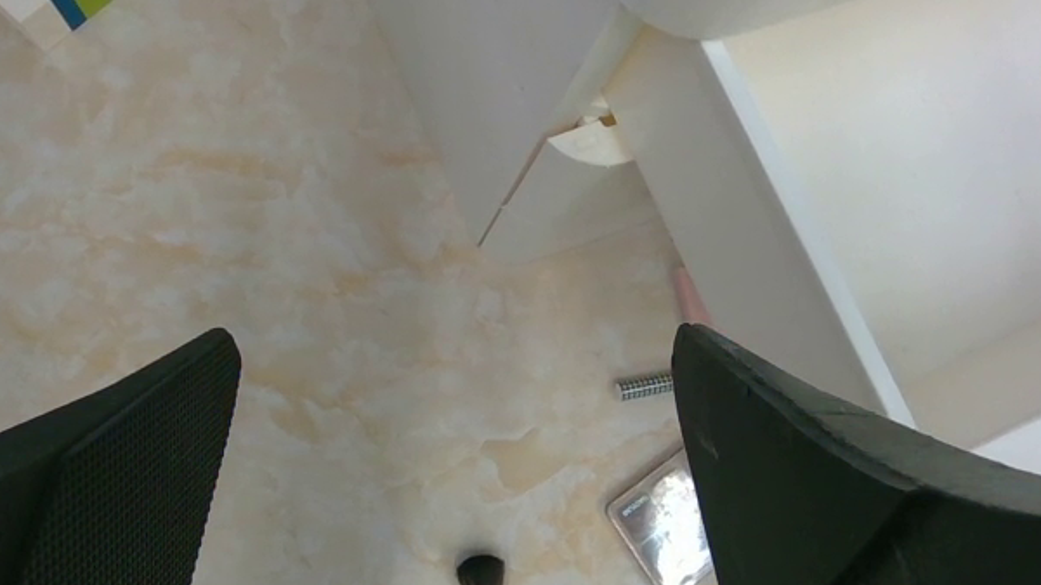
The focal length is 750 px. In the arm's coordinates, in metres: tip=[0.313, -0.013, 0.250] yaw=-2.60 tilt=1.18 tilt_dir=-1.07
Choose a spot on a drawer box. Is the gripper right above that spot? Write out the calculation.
Drawer box: at (904, 150)
Spot straight below the gripper: (398, 426)
Error right in the picture ≈ 0.163 m
Error up in the picture ≈ 0.082 m
Picture right, in the arm's axes = (cos(yaw), sin(yaw)) = (cos(-2.60), sin(-2.60)) = (-0.857, -0.516)
Picture up, in the arm's axes = (-sin(yaw), cos(yaw)) = (0.516, -0.857)
Move = error right × picture right + error up × picture up = 0.163 × (-0.857, -0.516) + 0.082 × (0.516, -0.857) = (-0.097, -0.154) m
Target = tip + move = (0.313, -0.013) + (-0.097, -0.154) = (0.216, -0.167) m
Distance to move = √((-0.097)² + (-0.154)²) = 0.182 m
Lined up (within 0.02 m)? 0.182 ≥ 0.02, so no
